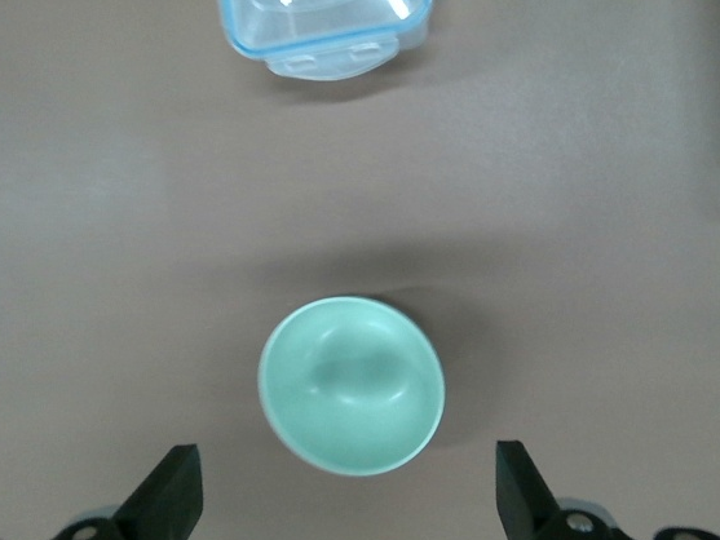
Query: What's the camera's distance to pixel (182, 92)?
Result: 15.8 in
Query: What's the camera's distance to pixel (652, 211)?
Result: 13.3 in
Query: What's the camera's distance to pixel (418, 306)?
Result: 15.4 in
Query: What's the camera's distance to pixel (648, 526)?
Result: 14.8 in
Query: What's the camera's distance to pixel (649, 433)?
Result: 14.3 in
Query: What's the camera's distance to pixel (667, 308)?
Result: 13.6 in
